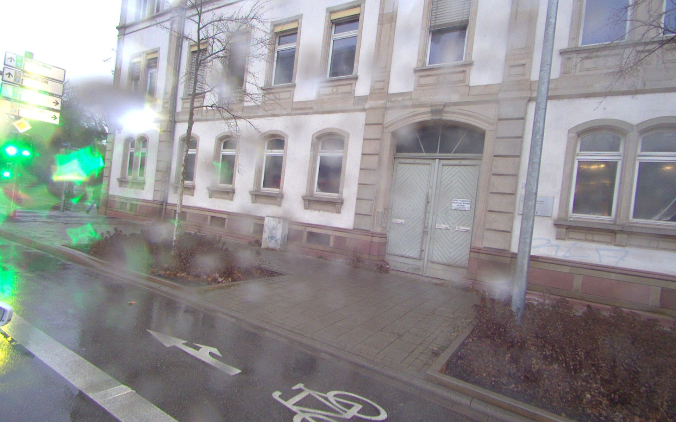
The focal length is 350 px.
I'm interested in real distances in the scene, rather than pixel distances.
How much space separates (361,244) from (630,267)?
6.03 m

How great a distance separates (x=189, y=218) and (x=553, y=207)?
12.8 m

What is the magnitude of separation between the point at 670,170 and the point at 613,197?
1.02 meters

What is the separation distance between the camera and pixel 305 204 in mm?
11236

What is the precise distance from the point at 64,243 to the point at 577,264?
11812 mm

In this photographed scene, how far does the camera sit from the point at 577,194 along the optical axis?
7644mm

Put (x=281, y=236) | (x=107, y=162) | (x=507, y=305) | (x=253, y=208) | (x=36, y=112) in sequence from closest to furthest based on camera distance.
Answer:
(x=507, y=305), (x=281, y=236), (x=253, y=208), (x=36, y=112), (x=107, y=162)

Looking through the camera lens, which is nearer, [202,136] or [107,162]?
[202,136]

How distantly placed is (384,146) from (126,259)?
6910mm

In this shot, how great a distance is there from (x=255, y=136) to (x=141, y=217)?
7.41 meters

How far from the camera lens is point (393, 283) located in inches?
322

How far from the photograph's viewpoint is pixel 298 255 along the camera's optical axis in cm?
1075

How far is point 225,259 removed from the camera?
302 inches

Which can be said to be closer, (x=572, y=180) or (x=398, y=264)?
(x=572, y=180)

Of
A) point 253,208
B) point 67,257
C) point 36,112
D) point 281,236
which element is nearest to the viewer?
point 67,257

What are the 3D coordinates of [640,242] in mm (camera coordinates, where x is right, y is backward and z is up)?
(5984, -6894, -414)

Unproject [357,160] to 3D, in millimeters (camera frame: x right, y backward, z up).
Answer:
(532, -10340, 1720)

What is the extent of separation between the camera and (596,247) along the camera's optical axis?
7.27m

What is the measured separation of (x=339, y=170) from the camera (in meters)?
10.8

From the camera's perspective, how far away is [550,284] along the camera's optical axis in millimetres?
7605

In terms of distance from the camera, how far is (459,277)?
9051 mm

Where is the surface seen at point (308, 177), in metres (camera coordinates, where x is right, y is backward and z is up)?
(-1.00, -11.25, 1.33)

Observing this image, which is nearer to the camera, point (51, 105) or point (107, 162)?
point (51, 105)
